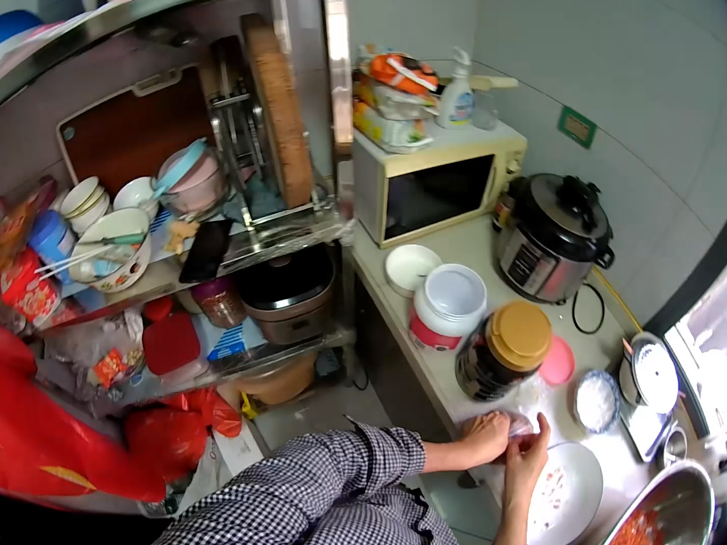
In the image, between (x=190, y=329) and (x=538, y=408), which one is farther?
(x=190, y=329)

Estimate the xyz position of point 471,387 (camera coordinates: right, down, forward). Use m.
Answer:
(0.210, 0.217, 0.546)

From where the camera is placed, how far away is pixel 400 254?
729 millimetres

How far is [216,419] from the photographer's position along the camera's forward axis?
2.951ft

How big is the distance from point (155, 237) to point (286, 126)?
0.40 meters

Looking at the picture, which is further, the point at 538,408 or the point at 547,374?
the point at 547,374

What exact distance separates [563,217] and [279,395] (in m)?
1.12

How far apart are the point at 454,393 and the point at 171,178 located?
69.1 centimetres

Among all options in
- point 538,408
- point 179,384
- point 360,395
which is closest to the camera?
point 538,408

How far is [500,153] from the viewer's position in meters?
0.69

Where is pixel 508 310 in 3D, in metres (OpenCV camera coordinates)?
(0.242, 0.065, 0.480)

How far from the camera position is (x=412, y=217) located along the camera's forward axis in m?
1.01

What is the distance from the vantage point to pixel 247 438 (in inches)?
40.29

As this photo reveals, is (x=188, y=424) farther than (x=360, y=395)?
No

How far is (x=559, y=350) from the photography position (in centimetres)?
62.5

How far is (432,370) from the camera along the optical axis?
24.38 inches

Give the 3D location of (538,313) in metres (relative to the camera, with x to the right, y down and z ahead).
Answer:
(0.305, 0.073, 0.483)

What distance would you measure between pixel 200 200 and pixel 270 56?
34.6 cm

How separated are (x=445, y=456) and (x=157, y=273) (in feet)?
1.95

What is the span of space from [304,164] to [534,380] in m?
0.60

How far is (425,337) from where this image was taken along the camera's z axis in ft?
1.93

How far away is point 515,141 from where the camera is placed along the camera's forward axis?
0.70 metres

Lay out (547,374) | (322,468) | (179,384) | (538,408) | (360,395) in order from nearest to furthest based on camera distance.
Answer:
(322,468), (538,408), (547,374), (179,384), (360,395)
